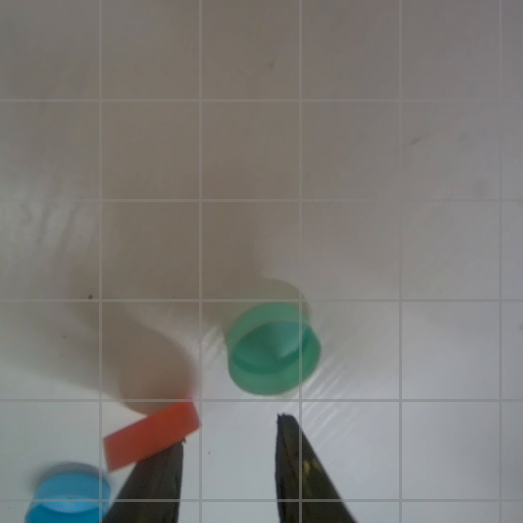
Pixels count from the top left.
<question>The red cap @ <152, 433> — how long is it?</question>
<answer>That's around 26 mm.</answer>
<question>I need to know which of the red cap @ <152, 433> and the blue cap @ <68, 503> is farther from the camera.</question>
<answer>the blue cap</answer>
